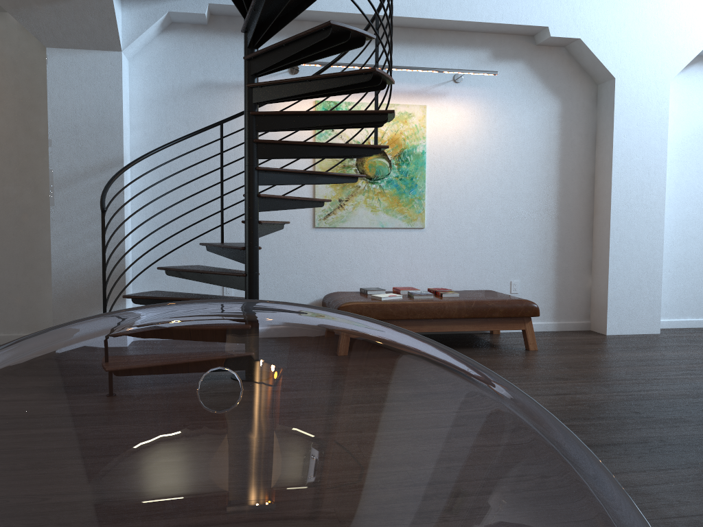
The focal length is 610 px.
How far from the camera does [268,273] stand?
5.79m

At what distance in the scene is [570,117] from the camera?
6227 mm

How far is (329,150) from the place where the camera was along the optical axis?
4387mm

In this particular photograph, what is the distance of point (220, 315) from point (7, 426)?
185 millimetres

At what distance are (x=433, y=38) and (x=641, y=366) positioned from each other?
3.54 metres

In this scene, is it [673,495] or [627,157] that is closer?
[673,495]

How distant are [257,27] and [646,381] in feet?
11.9

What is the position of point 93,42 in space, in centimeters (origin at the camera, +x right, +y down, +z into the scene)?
(-215, -184, 507)

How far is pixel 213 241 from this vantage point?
5.69 meters

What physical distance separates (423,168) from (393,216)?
56 cm

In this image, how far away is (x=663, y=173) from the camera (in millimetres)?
6118

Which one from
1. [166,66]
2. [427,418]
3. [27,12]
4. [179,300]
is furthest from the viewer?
[166,66]

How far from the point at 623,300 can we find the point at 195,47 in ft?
15.8

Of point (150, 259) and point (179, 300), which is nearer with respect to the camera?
point (179, 300)

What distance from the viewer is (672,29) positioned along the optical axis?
238 inches

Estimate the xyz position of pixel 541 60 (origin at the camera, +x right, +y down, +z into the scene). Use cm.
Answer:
(191, -205, 613)

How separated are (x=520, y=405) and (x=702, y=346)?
6001mm

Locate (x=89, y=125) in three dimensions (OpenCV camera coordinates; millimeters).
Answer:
(-2218, -1172, 5156)

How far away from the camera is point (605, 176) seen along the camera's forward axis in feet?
20.1

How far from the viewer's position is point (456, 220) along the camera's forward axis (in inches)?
240

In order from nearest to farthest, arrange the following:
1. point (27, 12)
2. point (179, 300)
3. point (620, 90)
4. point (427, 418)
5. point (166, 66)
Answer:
point (427, 418)
point (179, 300)
point (27, 12)
point (166, 66)
point (620, 90)

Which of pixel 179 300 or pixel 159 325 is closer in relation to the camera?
pixel 159 325

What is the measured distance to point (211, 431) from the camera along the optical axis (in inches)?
21.0
